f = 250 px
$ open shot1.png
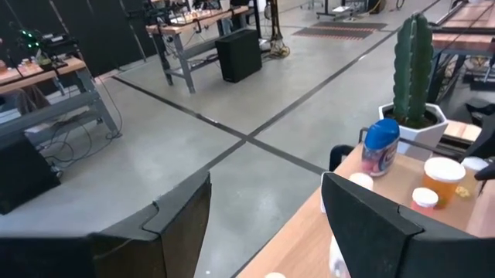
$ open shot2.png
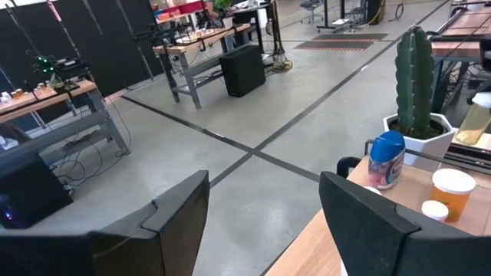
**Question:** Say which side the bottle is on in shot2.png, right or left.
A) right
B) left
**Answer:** A)

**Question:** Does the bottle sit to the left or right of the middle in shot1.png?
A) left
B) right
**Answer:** B)

